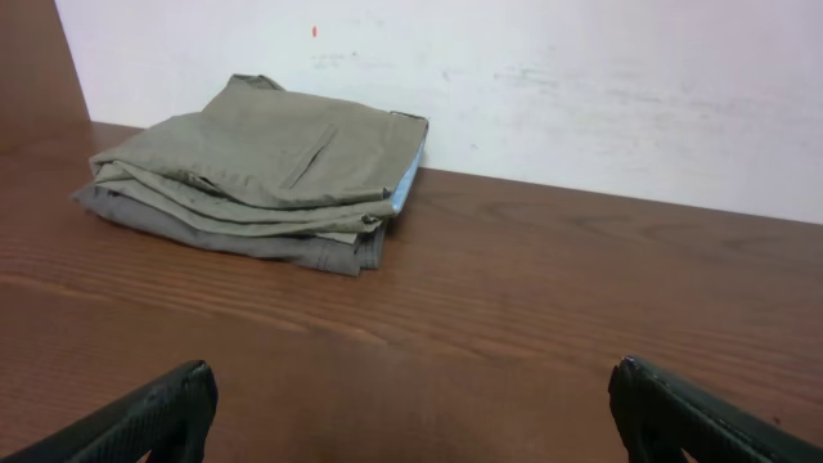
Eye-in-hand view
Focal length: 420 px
Question: From the fingertips, how far forward (along the gripper axis) is the cloth at column 284, row 162 in millimetres?
Answer: 369

Question: What's the sideways correction so the jaws line up with the cloth at column 284, row 162 in millimetres? Positive means left.
Answer: +141

